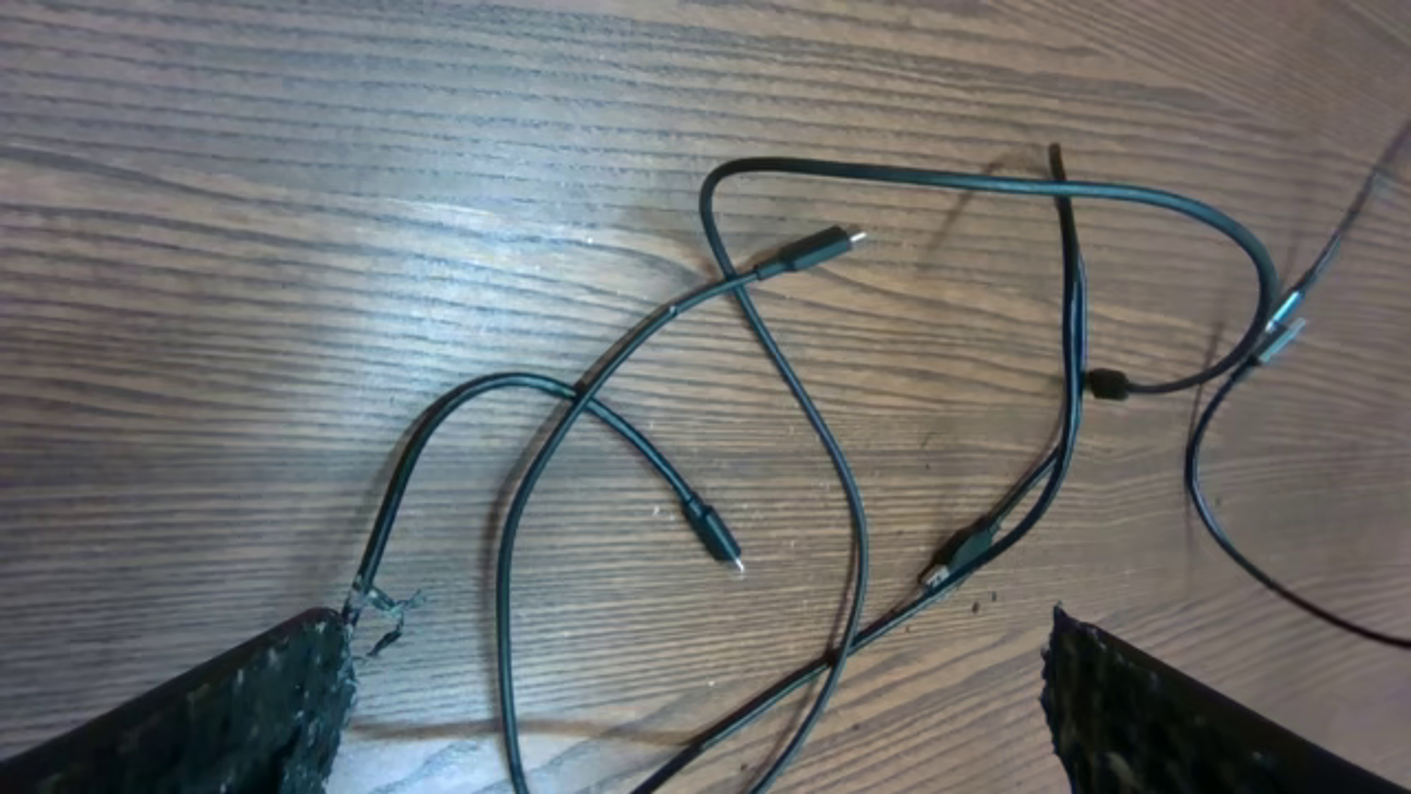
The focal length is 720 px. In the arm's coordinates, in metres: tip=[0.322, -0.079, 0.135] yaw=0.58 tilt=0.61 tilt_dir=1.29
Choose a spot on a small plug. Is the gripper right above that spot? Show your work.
Small plug: pixel (702, 519)
Spot straight below the gripper: (484, 471)
Gap right in the picture ≈ 0.074 m
Gap up in the picture ≈ -0.022 m
Picture right, in the arm's axes = (cos(yaw), sin(yaw)) = (cos(0.58), sin(0.58)) = (0.836, 0.548)
Picture up, in the arm's axes = (-sin(yaw), cos(yaw)) = (-0.548, 0.836)
Move = gap right × picture right + gap up × picture up = 0.074 × (0.836, 0.548) + (-0.022) × (-0.548, 0.836) = (0.074, 0.022) m
New position = tip + move = (0.322, -0.079) + (0.074, 0.022) = (0.396, -0.057) m
Distance to move = √(0.074² + 0.022²) = 0.077 m
Lined up (within 0.02 m)? 0.077 ≥ 0.02, so no
